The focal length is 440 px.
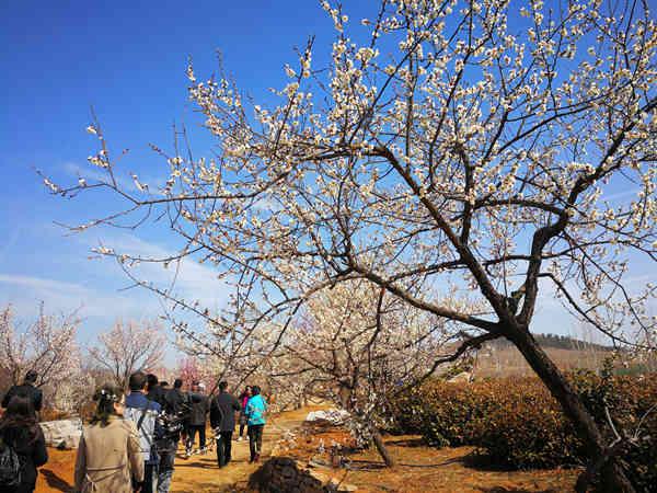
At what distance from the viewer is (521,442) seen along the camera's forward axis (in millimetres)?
6859

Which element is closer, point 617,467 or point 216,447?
point 617,467

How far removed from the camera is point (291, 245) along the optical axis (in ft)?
13.2

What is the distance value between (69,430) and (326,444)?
592 centimetres

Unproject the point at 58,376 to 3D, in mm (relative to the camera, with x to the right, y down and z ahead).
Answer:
(-14677, 7055, 24094)

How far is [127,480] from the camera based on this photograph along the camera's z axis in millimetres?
3893

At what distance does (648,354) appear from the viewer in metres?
4.61

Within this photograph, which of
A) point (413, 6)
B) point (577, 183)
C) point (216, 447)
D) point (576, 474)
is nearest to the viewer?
point (413, 6)

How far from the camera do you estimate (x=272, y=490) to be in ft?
24.2

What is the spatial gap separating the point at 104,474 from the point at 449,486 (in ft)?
15.4

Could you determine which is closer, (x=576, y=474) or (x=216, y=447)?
(x=576, y=474)

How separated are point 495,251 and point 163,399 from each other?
635 centimetres

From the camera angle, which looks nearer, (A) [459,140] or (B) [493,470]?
(A) [459,140]

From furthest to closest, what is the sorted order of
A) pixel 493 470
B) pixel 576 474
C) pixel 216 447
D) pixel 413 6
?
pixel 216 447 → pixel 493 470 → pixel 576 474 → pixel 413 6

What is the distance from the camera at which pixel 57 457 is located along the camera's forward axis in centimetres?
930

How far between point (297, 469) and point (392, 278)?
200 inches

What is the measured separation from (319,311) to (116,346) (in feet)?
88.4

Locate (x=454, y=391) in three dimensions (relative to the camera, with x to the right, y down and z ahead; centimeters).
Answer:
(297, 341, 1041)

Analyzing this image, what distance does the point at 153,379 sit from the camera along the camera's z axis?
7.54 metres

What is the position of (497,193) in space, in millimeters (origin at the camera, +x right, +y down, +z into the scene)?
(1593, -500, 4172)

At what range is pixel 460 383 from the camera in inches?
480

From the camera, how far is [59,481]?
27.2ft

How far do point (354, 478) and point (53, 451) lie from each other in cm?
673
